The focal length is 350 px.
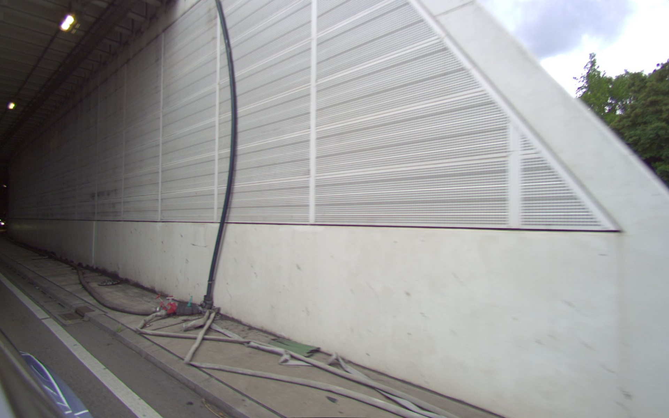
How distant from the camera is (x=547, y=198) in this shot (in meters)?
2.28

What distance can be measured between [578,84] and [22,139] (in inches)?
951

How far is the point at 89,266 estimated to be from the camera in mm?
9142

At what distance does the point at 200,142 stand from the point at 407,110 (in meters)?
3.57

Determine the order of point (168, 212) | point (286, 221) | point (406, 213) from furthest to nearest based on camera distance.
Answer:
point (168, 212), point (286, 221), point (406, 213)

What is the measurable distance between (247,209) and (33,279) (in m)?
6.50

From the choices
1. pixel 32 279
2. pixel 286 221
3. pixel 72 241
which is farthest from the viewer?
pixel 72 241

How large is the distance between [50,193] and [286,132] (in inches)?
525

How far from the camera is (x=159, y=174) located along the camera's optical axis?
639cm

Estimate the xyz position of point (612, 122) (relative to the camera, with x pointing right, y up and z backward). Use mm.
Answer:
(1695, 496, -2078)

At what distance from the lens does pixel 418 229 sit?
2.88m

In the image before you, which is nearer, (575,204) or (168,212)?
(575,204)

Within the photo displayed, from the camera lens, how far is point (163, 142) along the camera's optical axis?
625 cm

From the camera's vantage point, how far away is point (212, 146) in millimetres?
5095

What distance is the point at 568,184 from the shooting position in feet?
7.24

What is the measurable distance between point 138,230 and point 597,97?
24.1 feet

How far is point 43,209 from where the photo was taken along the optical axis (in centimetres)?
1365

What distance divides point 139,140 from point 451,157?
21.5ft

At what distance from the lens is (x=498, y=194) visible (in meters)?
2.48

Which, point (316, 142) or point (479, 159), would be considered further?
point (316, 142)

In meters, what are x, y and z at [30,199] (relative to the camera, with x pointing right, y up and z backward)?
(-13.48, 0.39, -15.68)

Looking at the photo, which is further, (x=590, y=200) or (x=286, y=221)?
(x=286, y=221)

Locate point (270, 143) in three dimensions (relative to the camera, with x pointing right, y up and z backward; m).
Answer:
(-0.71, 0.75, -4.19)
